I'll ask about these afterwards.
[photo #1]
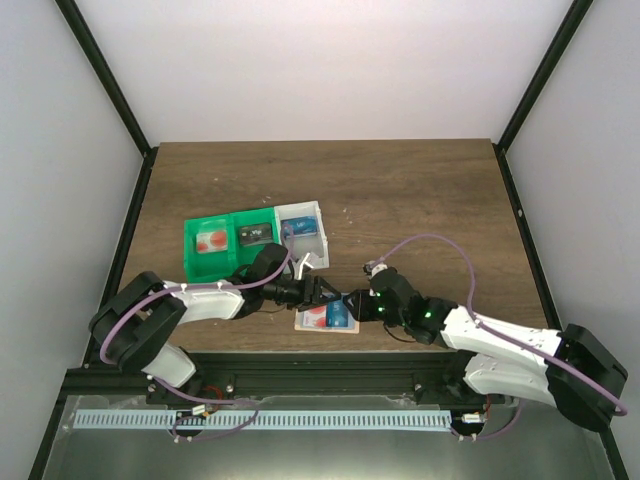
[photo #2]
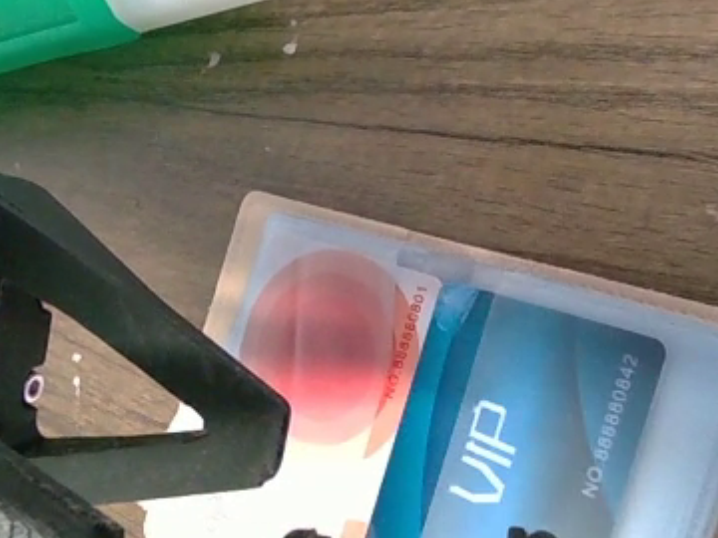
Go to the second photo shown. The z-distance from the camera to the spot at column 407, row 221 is 19.5 cm.
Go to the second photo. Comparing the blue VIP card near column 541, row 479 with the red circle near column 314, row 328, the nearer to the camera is the blue VIP card.
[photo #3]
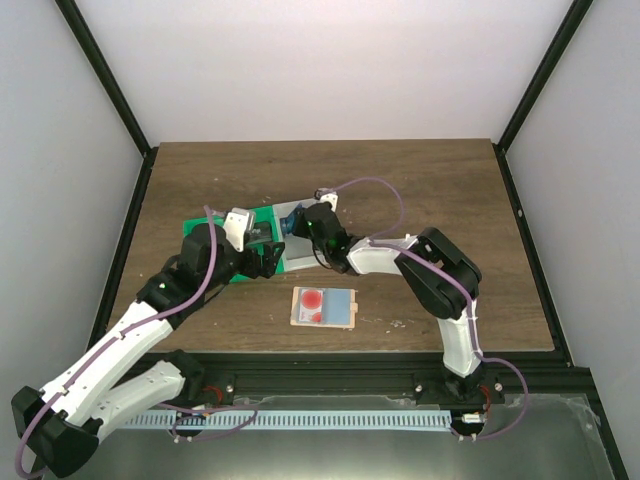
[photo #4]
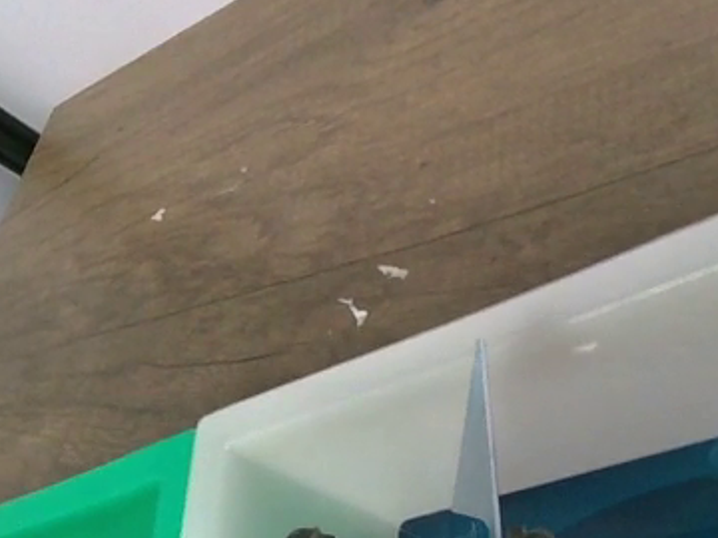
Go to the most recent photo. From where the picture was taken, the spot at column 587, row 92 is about 25.6 cm away.
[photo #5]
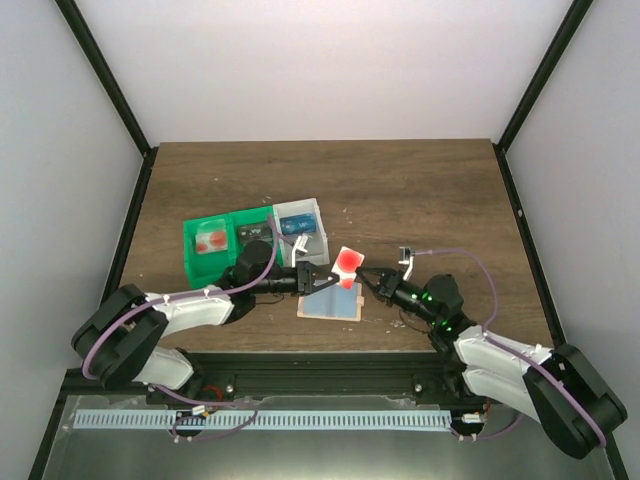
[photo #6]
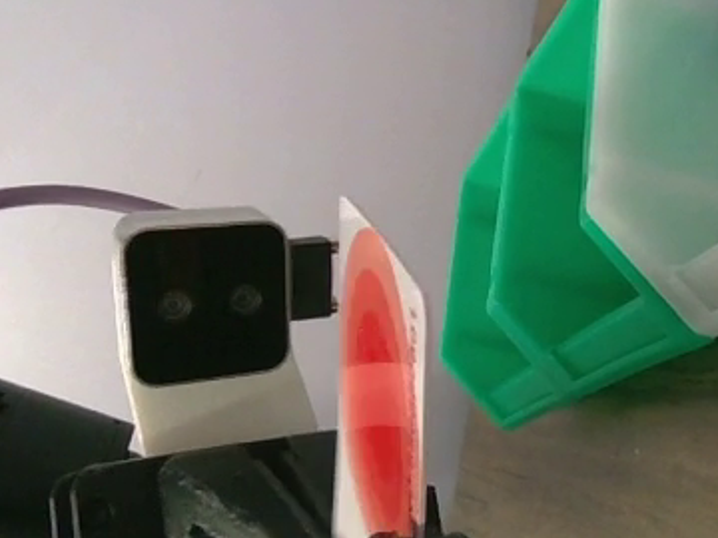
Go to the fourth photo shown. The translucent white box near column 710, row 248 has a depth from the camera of 10.9 cm.
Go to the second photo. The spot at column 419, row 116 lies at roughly 19.9 cm from the camera.
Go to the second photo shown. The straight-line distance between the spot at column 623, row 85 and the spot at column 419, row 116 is 5.3 cm.
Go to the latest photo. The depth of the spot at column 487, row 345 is 51.3 cm.
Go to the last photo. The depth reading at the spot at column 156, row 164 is 78.8 cm.
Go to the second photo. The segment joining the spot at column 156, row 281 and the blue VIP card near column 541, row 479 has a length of 14.8 cm.
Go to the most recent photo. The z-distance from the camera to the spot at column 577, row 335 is 36.9 cm.
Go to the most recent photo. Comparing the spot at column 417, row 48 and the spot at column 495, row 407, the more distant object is the spot at column 417, row 48.
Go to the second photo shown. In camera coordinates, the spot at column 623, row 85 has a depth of 16.7 cm.
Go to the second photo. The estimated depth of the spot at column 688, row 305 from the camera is 14.8 cm.
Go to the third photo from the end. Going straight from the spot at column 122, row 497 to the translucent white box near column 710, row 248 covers 13.4 cm.
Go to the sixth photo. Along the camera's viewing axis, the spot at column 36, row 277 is 76.1 cm out.
